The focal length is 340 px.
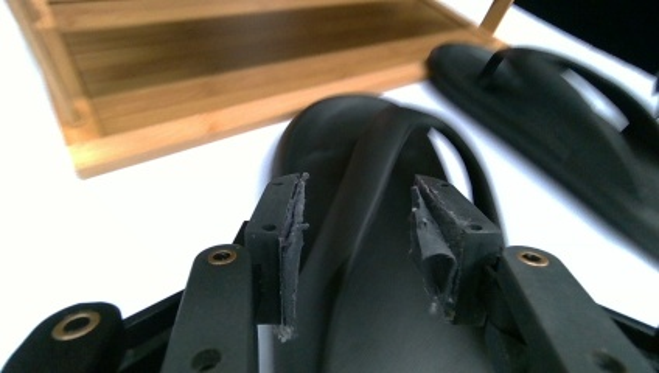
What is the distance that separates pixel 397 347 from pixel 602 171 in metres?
0.208

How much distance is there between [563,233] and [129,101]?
12.55 inches

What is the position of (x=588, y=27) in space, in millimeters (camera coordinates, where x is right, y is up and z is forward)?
(551, 340, 713)

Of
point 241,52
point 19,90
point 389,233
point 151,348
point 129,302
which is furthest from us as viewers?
point 241,52

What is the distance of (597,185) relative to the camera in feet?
0.813

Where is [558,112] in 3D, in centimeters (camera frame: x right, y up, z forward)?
(18.0, 5.8, 26.4)

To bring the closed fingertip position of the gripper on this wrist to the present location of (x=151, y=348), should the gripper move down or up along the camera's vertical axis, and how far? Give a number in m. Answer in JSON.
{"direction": "down", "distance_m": 0.023}

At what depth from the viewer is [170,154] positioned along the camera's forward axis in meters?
0.216

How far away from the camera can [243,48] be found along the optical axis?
11.87 inches

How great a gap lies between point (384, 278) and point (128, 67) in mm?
243

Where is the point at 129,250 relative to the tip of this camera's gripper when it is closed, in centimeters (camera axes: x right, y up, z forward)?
(-11.2, -2.6, 5.8)

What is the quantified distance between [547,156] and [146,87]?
1.027 feet

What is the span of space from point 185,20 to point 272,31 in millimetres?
81

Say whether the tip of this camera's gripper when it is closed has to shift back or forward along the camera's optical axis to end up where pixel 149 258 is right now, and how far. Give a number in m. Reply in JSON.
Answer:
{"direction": "forward", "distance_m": 0.058}

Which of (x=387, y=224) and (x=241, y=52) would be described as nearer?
(x=387, y=224)

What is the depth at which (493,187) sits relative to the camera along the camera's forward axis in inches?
9.99

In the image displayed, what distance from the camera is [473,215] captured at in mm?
81

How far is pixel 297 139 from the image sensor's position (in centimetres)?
23.3

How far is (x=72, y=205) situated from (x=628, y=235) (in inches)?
14.19

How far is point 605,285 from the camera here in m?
0.215

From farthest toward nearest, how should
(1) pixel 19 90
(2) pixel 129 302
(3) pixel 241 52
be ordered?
1. (3) pixel 241 52
2. (1) pixel 19 90
3. (2) pixel 129 302

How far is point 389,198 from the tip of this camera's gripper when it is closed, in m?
0.114

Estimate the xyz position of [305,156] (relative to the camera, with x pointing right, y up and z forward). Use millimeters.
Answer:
(-16, 21, 230)

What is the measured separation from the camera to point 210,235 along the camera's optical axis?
0.610ft

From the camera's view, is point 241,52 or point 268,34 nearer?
point 241,52

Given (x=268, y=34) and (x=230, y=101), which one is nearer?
(x=230, y=101)

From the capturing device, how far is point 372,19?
1.295 feet
